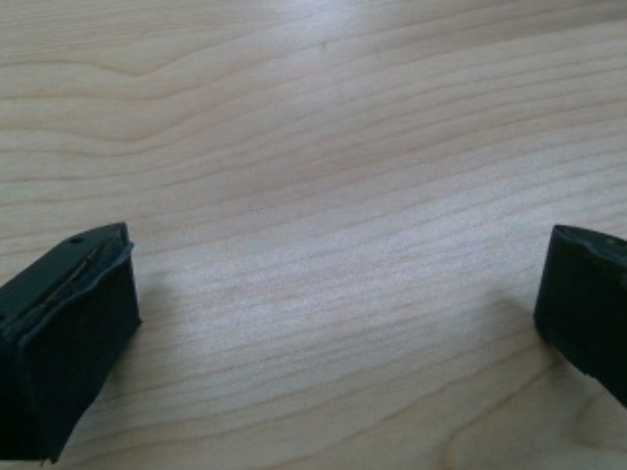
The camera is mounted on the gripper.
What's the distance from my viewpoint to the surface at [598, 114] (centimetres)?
12.4
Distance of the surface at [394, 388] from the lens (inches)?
3.6
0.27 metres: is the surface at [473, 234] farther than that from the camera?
no
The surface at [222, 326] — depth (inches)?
3.8
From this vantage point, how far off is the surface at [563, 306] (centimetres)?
8.0
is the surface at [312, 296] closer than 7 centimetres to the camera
no
